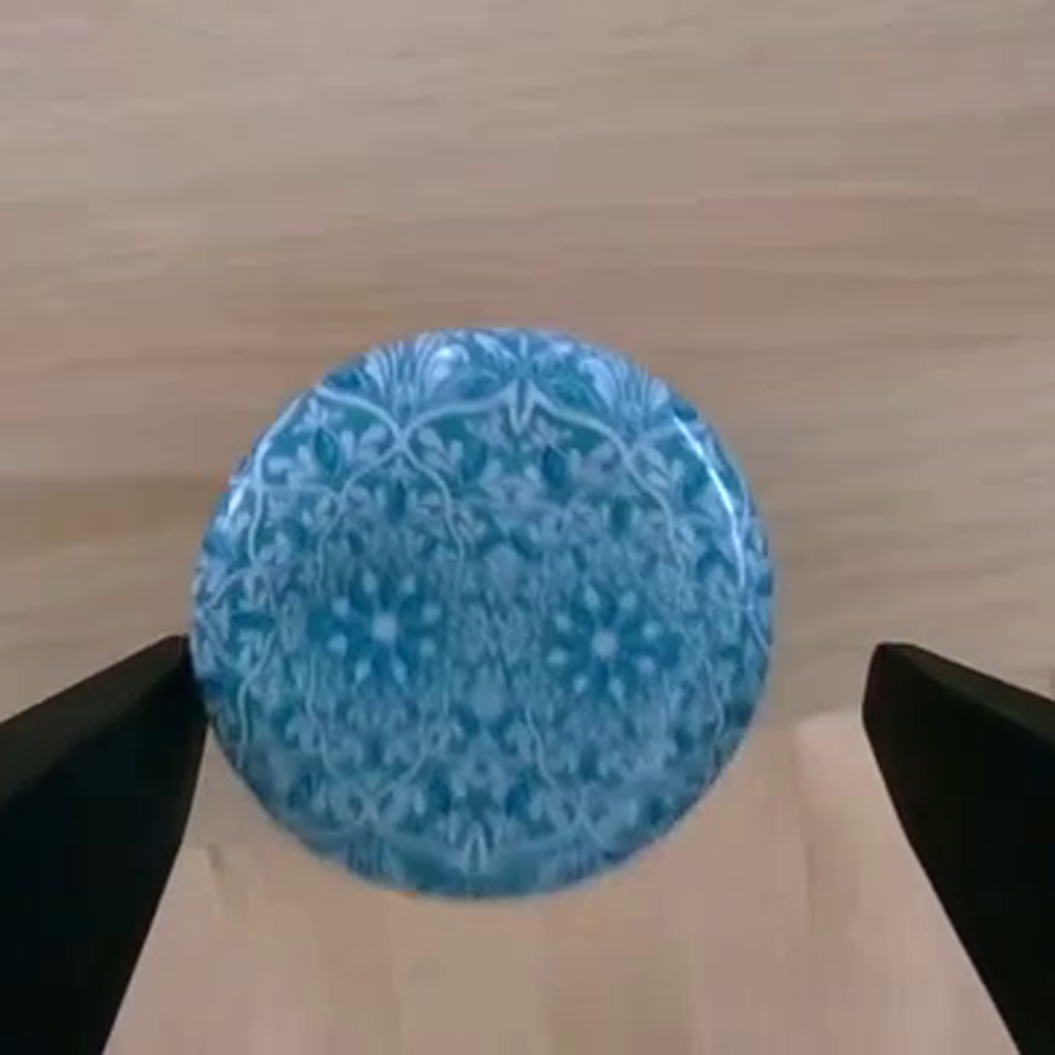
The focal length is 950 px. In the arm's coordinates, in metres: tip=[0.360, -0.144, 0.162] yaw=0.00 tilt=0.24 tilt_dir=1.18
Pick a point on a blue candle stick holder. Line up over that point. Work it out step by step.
Blue candle stick holder: at (485, 605)
Spot straight below the gripper: (552, 689)
Error right in the picture ≈ -0.009 m
Error up in the picture ≈ 0.013 m
Picture right, in the arm's axes = (cos(yaw), sin(yaw)) = (cos(0.00), sin(0.00)) = (1.000, 0.000)
Picture up, in the arm's axes = (-sin(yaw), cos(yaw)) = (0.000, 1.000)
Move = error right * picture right + error up * picture up = -0.009 * (1.000, 0.000) + 0.013 * (0.000, 1.000) = (-0.009, 0.013) m
Target = tip + move = (0.360, -0.144) + (-0.009, 0.013) = (0.351, -0.131) m
Length of the move = sqrt((-0.009)^2 + 0.013^2) = 0.016 m
Lined up to begin with (within 0.02 m)? 0.016 < 0.02, so yes
